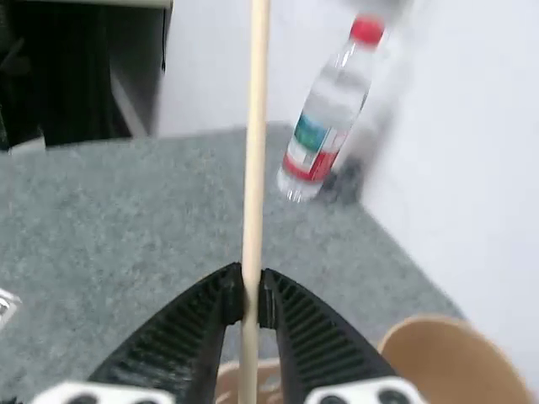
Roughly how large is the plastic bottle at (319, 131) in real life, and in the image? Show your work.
Physical span ≈ 22.6 cm
Opposite edges: (287, 197), (375, 20)
Span in the image = √((375 - 287)² + (197 - 20)²) = 198 px
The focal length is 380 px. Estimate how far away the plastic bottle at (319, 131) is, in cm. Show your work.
Depth = focal length · physical span / span in the image = 380 · 22.6 / 198 = 43.4 cm
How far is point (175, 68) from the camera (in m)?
0.960
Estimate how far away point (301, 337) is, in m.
0.093
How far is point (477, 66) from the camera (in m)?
0.383
